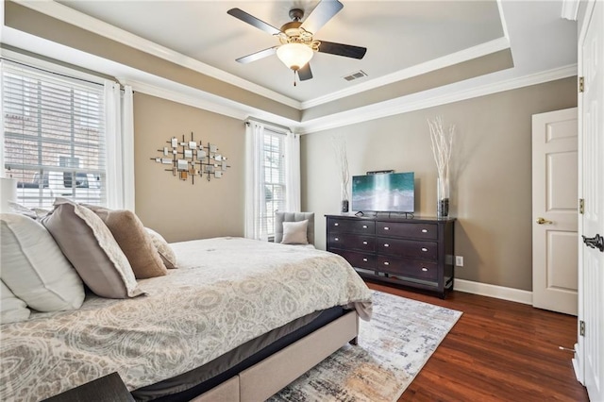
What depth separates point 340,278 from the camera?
2.03 meters

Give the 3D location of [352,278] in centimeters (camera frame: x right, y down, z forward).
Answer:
(39, 60, 212)

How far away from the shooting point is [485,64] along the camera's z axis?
3.05 meters

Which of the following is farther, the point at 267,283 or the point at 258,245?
the point at 258,245

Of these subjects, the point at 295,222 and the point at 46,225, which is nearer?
the point at 46,225

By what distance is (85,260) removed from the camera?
117 centimetres

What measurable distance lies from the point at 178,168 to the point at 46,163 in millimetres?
1259

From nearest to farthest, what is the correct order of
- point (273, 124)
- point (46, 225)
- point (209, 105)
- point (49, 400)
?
point (49, 400) < point (46, 225) < point (209, 105) < point (273, 124)

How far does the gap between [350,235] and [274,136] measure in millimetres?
2239

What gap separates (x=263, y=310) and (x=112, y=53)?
9.58 feet

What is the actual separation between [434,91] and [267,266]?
317 cm

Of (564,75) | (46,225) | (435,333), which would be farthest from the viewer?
(564,75)

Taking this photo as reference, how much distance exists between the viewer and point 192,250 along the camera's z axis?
2.46 metres

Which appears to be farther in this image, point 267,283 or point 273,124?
point 273,124

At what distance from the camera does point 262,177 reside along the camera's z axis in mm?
4566

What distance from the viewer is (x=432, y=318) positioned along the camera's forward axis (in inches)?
107

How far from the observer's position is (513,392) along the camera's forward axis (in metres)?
1.69

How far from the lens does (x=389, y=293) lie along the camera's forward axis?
345 centimetres

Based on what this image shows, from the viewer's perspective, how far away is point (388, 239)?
3.66 metres

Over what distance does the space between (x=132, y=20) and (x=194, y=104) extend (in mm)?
1210

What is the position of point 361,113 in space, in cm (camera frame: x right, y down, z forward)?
(96, -140, 438)

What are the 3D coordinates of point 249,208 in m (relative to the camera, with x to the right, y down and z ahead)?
(-0.83, 0.11, 4.32)

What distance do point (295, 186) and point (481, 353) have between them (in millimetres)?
3657
